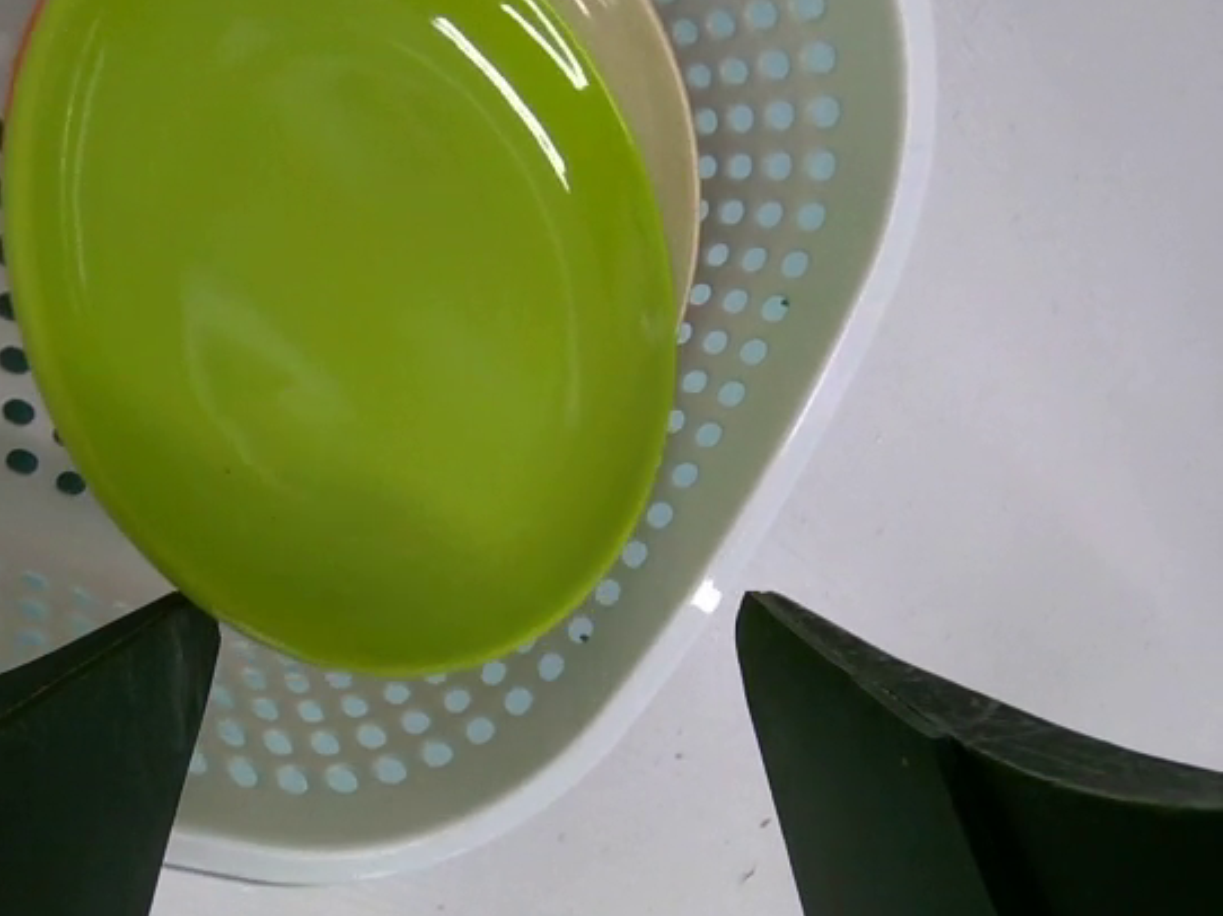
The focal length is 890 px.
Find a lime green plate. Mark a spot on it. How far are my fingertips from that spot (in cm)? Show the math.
Where the fingertips would meet: at (472, 610), depth ≈ 14.9 cm
Lime green plate: at (337, 251), depth ≈ 18.6 cm
Ahead = object depth − fingertip depth = 18.6 − 14.9 = 3.7 cm
Right of the fingertips ≈ -3.0 cm
Down from the fingertips ≈ -7.2 cm
Distance = √(ahead² + right² + down²) = √(3.7² + (-3.0)² + (-7.2)²) = 8.6 cm
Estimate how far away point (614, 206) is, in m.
0.204
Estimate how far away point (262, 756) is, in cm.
19.9
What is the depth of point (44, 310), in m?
0.163
